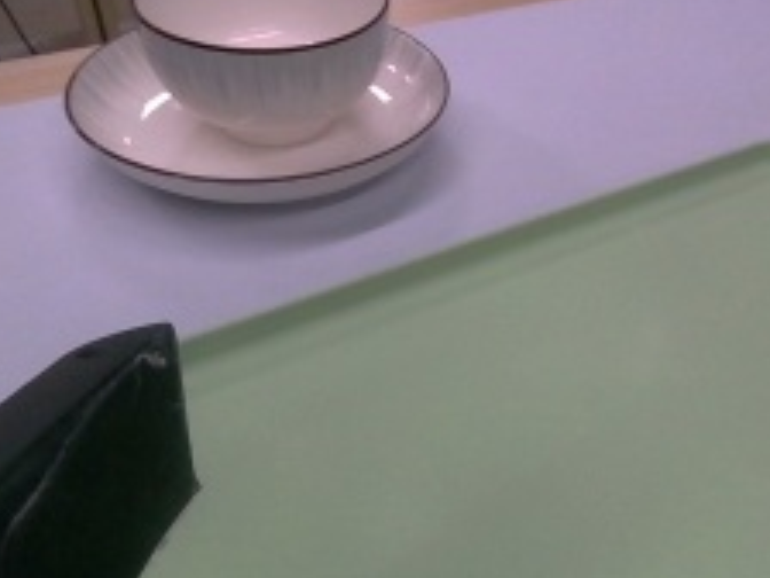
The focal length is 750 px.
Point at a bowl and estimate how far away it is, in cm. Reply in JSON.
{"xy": [262, 18], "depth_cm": 38.0}
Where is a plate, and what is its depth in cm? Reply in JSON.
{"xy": [163, 146], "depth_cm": 35.6}
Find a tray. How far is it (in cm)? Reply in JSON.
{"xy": [537, 514], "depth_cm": 22.8}
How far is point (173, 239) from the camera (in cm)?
31.4
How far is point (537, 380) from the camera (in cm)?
26.8
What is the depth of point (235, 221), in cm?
32.7
